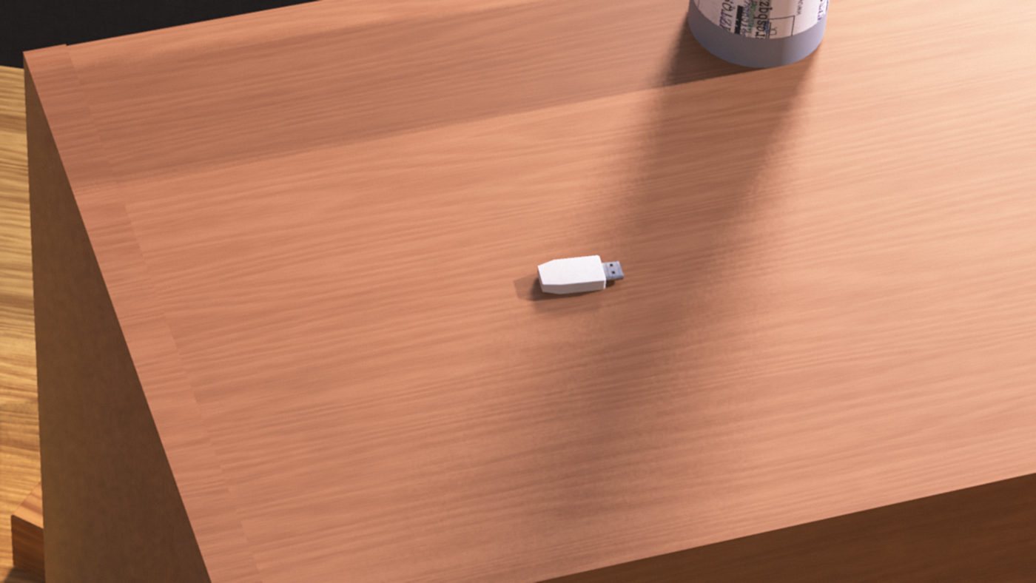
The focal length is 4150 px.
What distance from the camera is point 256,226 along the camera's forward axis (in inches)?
58.06

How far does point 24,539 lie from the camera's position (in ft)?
6.31

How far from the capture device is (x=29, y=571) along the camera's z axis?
6.362ft

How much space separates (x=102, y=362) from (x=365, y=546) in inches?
6.41

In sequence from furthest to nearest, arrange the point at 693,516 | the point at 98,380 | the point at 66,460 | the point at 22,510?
1. the point at 22,510
2. the point at 66,460
3. the point at 98,380
4. the point at 693,516

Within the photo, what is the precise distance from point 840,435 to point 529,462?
0.354 ft

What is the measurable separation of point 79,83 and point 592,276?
0.683 ft

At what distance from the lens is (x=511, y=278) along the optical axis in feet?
4.80

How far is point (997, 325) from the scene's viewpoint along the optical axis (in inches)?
57.53

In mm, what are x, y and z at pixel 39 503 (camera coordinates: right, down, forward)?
(-221, 98, 1922)

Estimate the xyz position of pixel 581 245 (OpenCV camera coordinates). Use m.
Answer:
(0.023, -0.016, 1.477)

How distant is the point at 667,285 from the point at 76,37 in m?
0.91

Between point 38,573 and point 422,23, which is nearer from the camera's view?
point 422,23

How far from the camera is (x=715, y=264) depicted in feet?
4.84

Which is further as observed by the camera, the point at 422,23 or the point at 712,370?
the point at 422,23

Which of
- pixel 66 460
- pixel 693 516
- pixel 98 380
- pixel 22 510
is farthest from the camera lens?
pixel 22 510

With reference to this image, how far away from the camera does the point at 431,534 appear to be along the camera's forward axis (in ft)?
4.53

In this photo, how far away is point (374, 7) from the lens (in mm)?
1557

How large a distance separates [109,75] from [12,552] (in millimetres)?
466

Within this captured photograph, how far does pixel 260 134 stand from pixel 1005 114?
27.5 cm

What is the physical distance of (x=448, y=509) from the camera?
138.8cm

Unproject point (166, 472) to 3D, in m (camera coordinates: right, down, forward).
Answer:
(-0.119, 0.061, 1.404)

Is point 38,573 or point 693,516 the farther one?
point 38,573
